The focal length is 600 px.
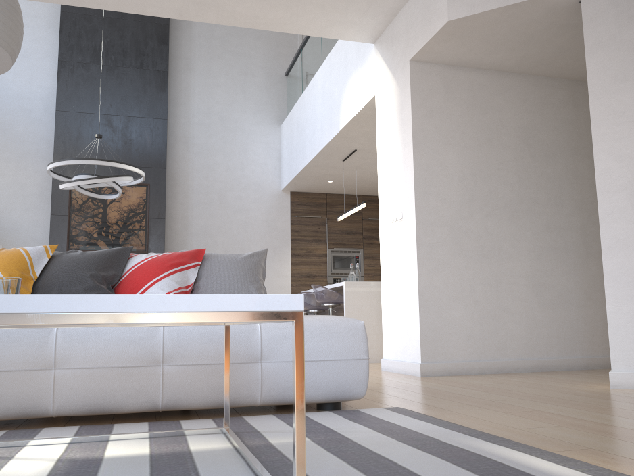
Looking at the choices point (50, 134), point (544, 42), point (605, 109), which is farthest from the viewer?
point (50, 134)

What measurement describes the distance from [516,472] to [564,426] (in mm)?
850

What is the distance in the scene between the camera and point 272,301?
117 centimetres

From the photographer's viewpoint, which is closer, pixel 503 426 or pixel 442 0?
pixel 503 426

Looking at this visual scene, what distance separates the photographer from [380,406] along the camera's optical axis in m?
2.88

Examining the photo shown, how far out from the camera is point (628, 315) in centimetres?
344

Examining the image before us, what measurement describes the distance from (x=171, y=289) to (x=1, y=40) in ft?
4.54

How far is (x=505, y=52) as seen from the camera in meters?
4.71

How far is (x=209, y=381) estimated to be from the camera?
252cm

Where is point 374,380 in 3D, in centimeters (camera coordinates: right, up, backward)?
(41, -101, -425)

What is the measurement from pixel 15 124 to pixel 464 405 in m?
7.86

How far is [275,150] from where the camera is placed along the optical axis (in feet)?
31.1

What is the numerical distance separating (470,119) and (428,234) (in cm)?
105

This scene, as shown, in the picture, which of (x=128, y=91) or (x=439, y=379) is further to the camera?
(x=128, y=91)

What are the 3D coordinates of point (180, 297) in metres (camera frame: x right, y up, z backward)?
(-0.25, -0.11, -1.12)

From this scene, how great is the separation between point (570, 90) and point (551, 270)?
1618 millimetres

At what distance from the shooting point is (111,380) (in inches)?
95.1

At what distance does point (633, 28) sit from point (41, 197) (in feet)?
24.8

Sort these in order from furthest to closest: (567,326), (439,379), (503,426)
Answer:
(567,326) → (439,379) → (503,426)

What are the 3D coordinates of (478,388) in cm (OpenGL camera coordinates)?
(97, -90, -359)

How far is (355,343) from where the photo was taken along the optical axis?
2723 mm

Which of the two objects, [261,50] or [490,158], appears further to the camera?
[261,50]

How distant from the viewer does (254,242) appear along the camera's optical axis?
9169mm
